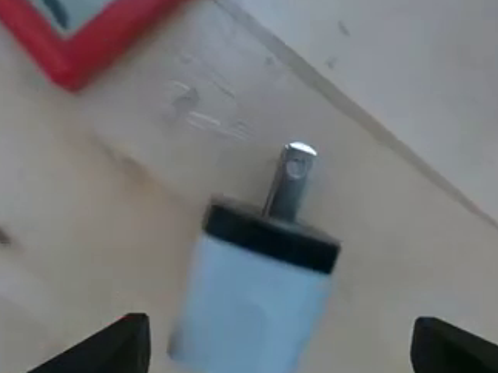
To bring the small white plug block at x=256, y=292 into the middle of the view after focusing on the flat red block at x=90, y=8, should I tell the operator to pan left or right?
=> Right.
Does a push to the right in the image carry the small white plug block at x=256, y=292 toward or away from the flat red block at x=90, y=8?
=> Away from.
